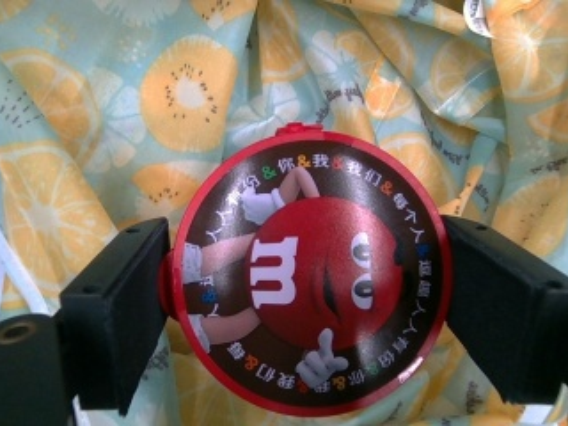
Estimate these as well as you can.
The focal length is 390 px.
* **lens-to-point at x=224, y=206 distance:** 8.6 cm
* **measured distance the round candy tub at x=306, y=274 to the lemon-print cloth bag at x=187, y=87:** 10.5 cm
* **farther from camera (the point at x=231, y=224 vs the lemon-print cloth bag at x=187, y=87):** the lemon-print cloth bag at x=187, y=87
* **depth order the point at x=373, y=382 vs the point at x=224, y=27 - farther:** the point at x=224, y=27
* **est. distance the point at x=87, y=222 to the point at x=485, y=50:** 17.8 cm
